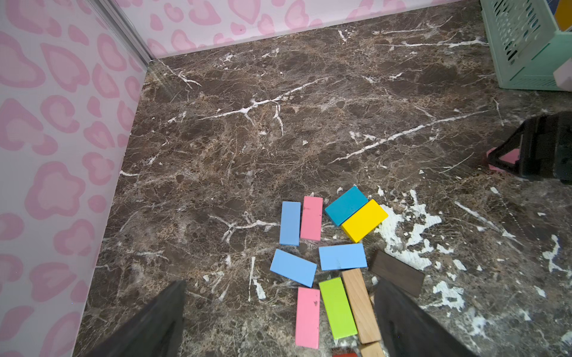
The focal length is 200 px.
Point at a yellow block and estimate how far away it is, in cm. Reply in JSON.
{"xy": [370, 216], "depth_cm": 28.7}
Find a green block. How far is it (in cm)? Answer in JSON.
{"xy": [342, 324], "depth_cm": 24.4}
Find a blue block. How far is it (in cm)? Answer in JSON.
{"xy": [289, 265], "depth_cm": 27.8}
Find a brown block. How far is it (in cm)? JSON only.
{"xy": [392, 269], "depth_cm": 25.8}
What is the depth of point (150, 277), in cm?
31.3
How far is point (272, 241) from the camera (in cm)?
30.8
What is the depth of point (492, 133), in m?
0.321
